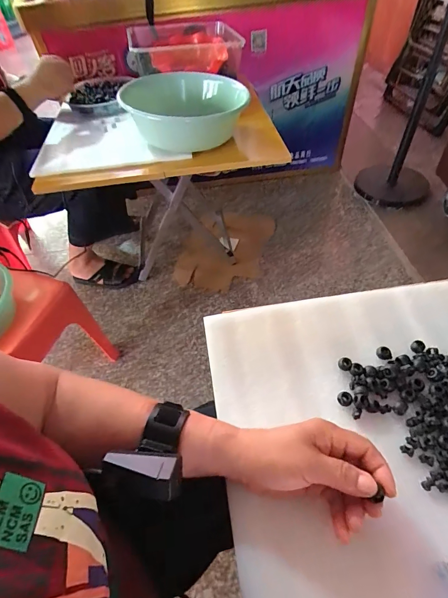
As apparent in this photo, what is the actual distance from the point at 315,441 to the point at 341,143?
1.452 m

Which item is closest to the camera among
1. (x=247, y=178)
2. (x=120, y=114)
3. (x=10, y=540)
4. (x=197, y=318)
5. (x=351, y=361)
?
(x=10, y=540)

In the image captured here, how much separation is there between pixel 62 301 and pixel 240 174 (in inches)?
42.83

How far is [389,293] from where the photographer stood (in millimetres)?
439

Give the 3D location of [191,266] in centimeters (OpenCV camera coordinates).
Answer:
(-12.4, -12.5, 126.2)

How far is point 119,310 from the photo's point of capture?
1157mm

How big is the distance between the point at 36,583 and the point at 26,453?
65mm

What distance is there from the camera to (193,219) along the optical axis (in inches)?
57.68

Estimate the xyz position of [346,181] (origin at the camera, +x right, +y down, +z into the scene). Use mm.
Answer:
(579, -554, 1554)

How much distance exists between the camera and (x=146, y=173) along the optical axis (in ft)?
2.446

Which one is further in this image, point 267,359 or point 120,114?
point 120,114

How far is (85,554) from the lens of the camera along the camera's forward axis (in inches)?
7.19

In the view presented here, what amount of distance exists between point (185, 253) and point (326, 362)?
98.0 centimetres

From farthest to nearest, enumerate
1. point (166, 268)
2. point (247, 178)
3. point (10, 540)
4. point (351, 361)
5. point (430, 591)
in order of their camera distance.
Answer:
point (247, 178), point (166, 268), point (351, 361), point (430, 591), point (10, 540)

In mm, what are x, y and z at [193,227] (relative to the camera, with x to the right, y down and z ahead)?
(-133, -307, 1415)

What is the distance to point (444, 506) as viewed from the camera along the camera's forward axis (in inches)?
11.79

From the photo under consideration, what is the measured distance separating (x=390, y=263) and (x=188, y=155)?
80.7cm

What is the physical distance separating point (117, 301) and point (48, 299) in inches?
14.38

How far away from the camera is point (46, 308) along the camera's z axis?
0.814m

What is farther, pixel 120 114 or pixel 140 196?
pixel 140 196

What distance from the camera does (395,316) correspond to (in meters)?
0.419

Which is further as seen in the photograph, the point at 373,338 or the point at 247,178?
the point at 247,178

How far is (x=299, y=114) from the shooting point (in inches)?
53.62
